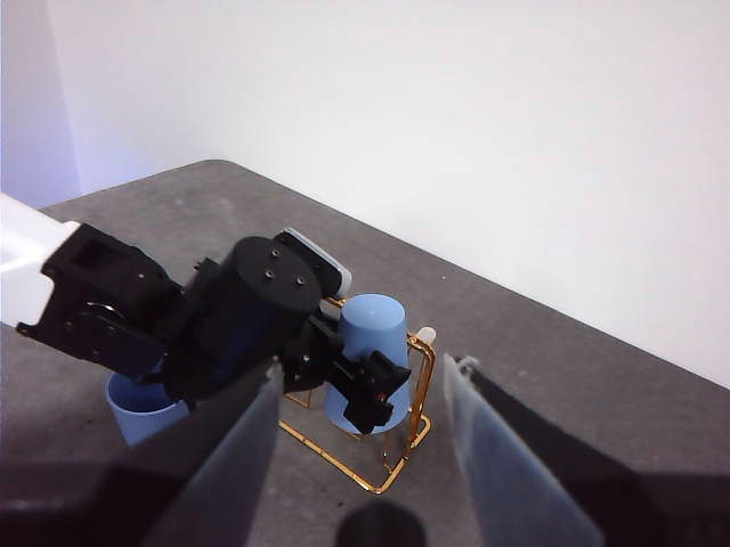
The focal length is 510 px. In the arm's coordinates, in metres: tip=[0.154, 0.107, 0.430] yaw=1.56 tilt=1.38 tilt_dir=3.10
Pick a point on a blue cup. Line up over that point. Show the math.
Blue cup: pixel (371, 318)
Where the gripper would land: below the picture
Offset right in the picture ≈ 0.019 m
Offset up in the picture ≈ 0.184 m
Picture right, in the arm's axes = (cos(yaw), sin(yaw)) = (cos(1.56), sin(1.56)) = (0.011, 1.000)
Picture up, in the arm's axes = (-sin(yaw), cos(yaw)) = (-1.000, 0.011)
Move = offset right * picture right + offset up * picture up = 0.019 * (0.011, 1.000) + 0.184 * (-1.000, 0.011) = (-0.184, 0.021) m
Target = tip + move = (0.154, 0.107) + (-0.184, 0.021) = (-0.030, 0.128) m
Distance to move = sqrt((-0.184)^2 + 0.021^2) = 0.185 m
Lined up already (within 0.02 m)? 0.185 >= 0.02, so no
